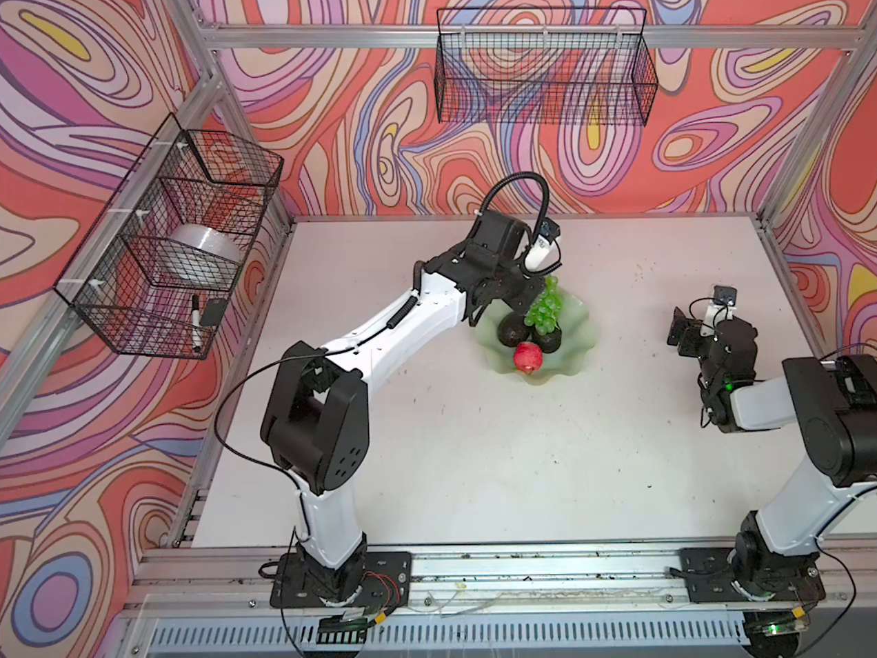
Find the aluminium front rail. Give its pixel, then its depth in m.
(598, 586), 0.748 m
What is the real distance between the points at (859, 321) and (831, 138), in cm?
38.1
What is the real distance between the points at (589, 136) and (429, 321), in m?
0.706
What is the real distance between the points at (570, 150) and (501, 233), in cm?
54.2
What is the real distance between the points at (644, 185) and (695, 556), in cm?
78.7
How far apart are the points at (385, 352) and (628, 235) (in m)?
0.823
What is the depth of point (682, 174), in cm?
119.0
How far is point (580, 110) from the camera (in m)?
1.070
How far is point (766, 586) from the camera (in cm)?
69.5
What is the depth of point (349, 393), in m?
0.461
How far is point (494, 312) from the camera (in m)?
1.007
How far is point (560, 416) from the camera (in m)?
0.925
